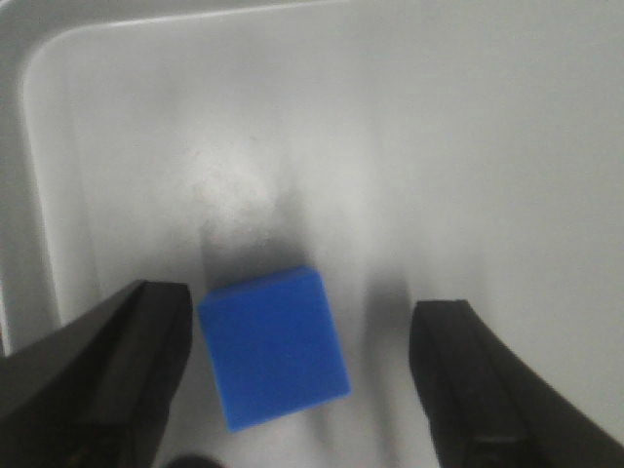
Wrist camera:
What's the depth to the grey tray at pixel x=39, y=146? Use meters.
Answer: About 0.161 m from the camera.
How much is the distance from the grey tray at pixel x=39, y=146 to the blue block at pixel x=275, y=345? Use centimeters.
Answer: Estimated: 10.3 cm.
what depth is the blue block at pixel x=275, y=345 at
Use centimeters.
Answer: 13.1 cm from the camera.
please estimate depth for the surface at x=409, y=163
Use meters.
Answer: Somewhere near 0.167 m.
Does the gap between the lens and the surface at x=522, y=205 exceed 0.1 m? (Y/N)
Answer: Y
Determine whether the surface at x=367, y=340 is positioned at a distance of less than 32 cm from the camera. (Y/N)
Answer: Y
